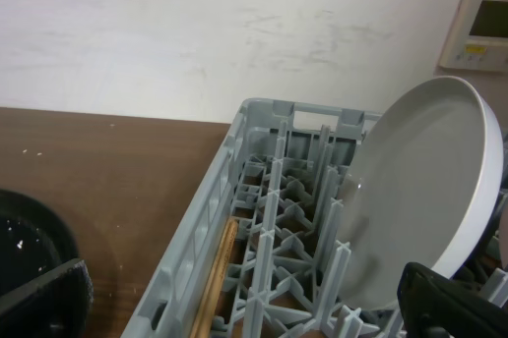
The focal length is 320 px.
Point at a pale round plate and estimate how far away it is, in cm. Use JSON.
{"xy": [418, 191], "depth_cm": 25.0}
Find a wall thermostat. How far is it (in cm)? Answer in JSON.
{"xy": [497, 23], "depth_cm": 52.2}
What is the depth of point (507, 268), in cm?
27.3
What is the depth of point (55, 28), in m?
0.552
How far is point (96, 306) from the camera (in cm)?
27.0
